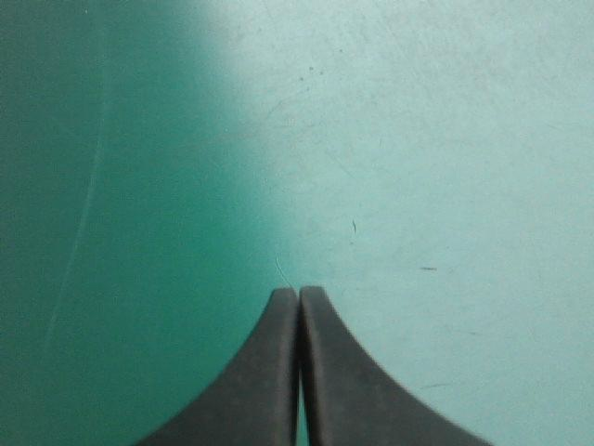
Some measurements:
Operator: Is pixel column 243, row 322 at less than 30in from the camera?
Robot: yes
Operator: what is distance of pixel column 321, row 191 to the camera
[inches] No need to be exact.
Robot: 12in
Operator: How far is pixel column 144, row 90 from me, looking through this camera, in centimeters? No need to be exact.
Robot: 37cm
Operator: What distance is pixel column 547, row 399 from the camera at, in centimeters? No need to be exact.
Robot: 23cm
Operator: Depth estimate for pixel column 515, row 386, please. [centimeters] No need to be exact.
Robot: 23cm
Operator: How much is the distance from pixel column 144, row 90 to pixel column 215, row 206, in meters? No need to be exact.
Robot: 0.13m
